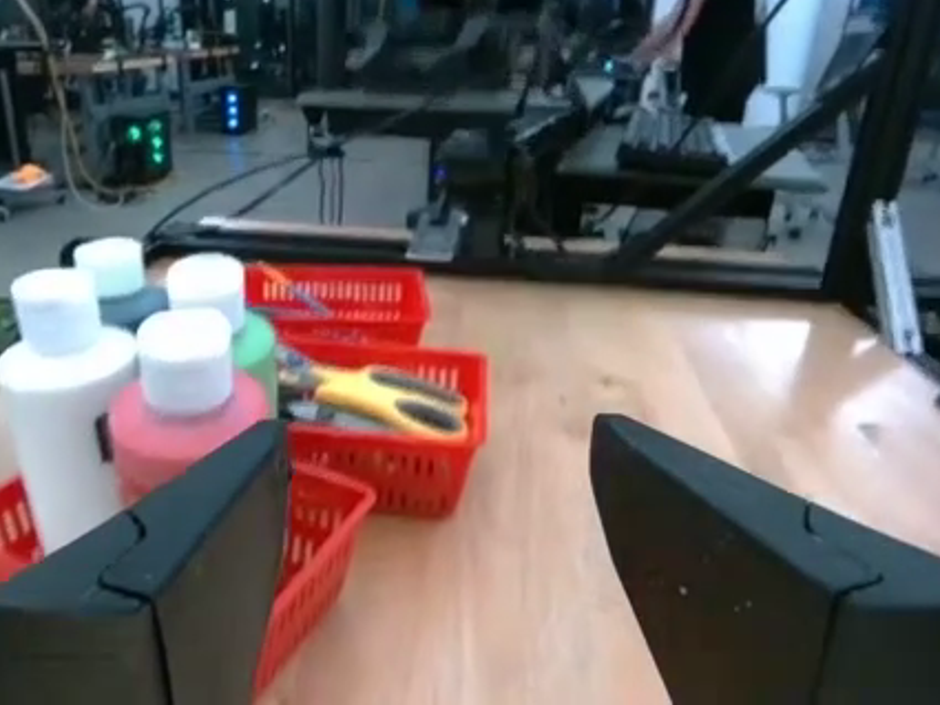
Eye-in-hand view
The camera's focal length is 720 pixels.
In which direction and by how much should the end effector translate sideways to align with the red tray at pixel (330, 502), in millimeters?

28 millimeters left.

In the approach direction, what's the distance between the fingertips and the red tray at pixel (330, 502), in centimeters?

Around 18.1 centimeters forward.

